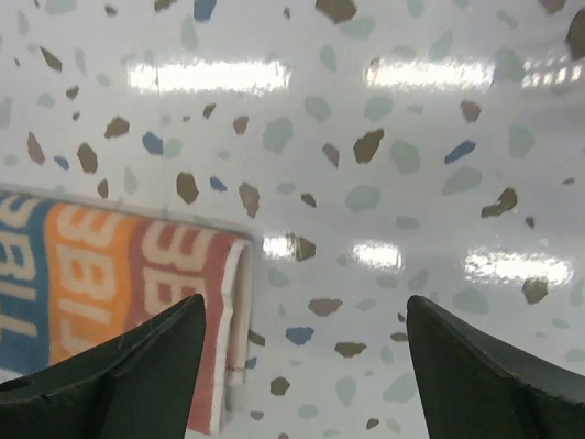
[request] Tell me whether the towel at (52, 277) is left or right of the end effector.
A. right B. left
[reply] B
[request] how far ahead along the gripper direction is the towel
A. 156 mm B. 87 mm
[reply] B
